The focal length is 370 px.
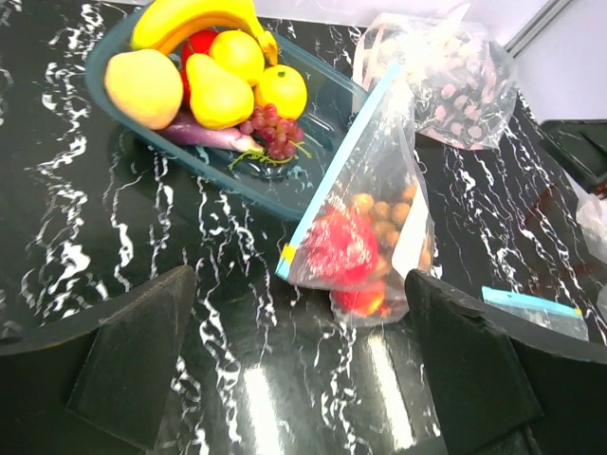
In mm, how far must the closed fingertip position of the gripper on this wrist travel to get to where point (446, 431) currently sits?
74

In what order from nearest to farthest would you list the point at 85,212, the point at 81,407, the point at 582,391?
the point at 582,391, the point at 81,407, the point at 85,212

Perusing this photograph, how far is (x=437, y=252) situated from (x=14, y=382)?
1.868 feet

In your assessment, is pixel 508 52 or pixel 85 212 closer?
pixel 85 212

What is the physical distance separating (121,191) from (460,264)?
1.615ft

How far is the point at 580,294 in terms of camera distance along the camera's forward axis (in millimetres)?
624

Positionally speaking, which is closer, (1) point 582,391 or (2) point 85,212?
(1) point 582,391

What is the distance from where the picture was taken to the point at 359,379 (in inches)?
17.91

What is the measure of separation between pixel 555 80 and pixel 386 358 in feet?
2.417

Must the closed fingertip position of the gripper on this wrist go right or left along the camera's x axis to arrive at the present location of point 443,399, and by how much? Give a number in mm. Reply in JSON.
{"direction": "right", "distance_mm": 39}

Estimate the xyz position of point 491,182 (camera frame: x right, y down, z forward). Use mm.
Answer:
(339, -88, 666)

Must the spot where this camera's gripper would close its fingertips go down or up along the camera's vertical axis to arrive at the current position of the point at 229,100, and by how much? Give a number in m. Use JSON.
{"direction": "up", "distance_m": 0.171}

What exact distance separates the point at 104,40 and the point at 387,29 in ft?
1.609

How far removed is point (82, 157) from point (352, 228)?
1.145 ft

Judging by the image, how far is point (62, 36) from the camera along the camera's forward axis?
0.516 meters

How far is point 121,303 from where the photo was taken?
0.102m

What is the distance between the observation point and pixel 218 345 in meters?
0.421

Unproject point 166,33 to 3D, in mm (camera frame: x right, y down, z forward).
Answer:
(-161, -230, 426)

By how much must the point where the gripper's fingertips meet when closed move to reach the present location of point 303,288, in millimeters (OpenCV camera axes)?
(0, 55, 329)

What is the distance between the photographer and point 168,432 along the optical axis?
373 mm

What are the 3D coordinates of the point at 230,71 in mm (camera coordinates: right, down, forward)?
(-92, -198, 457)

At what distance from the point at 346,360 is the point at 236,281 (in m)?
0.169

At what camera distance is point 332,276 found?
349 mm

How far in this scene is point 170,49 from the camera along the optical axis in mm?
446

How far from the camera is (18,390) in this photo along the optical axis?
54 mm

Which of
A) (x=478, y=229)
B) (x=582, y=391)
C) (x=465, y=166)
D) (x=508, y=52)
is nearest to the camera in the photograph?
(x=582, y=391)
